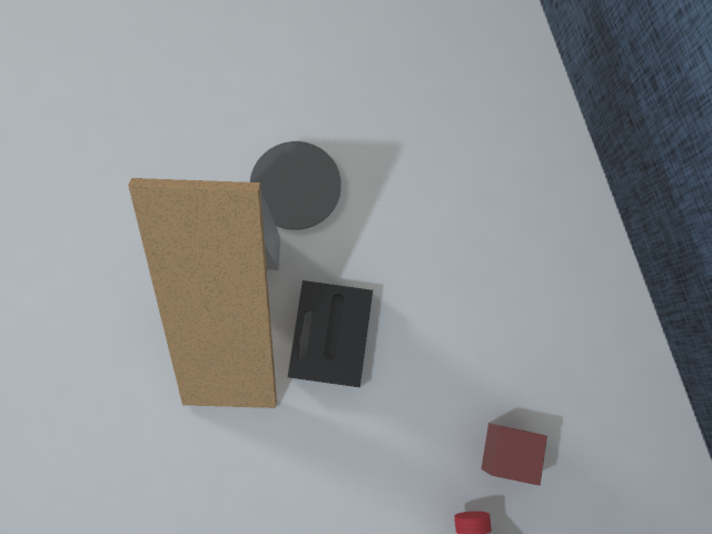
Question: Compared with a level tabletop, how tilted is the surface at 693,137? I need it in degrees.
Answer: 90

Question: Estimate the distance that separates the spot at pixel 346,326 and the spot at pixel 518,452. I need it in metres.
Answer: 0.18

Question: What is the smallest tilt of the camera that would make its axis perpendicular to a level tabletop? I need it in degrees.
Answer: 11

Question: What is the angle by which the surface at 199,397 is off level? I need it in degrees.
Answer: 52

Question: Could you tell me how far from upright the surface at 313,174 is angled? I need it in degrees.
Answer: 90

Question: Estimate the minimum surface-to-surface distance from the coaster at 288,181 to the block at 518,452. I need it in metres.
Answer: 0.24

